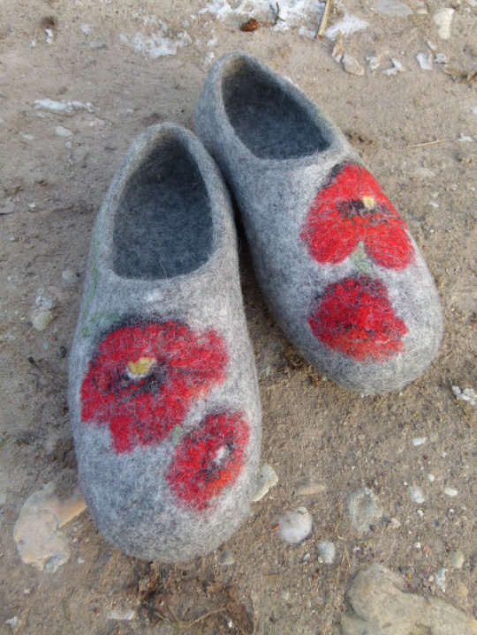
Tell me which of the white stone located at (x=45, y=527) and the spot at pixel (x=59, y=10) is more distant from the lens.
From the camera's viewpoint, the farther of the white stone located at (x=45, y=527) and the spot at pixel (x=59, y=10) is the spot at pixel (x=59, y=10).
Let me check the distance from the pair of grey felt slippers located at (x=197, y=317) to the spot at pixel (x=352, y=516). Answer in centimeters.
Straight-line distance, the pair of grey felt slippers located at (x=197, y=317) to the spot at pixel (x=352, y=516): 14.6 centimeters.
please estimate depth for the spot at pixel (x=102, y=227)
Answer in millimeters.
The estimated depth of the spot at pixel (x=102, y=227) from the camera is 464 millimeters.
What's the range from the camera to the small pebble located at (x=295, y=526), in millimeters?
The camera sees the small pebble located at (x=295, y=526) at a depth of 444 millimeters.
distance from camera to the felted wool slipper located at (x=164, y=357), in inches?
Looking through the camera, the felted wool slipper located at (x=164, y=357) is about 16.5 inches away.
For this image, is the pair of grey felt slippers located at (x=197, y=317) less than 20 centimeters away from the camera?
No.
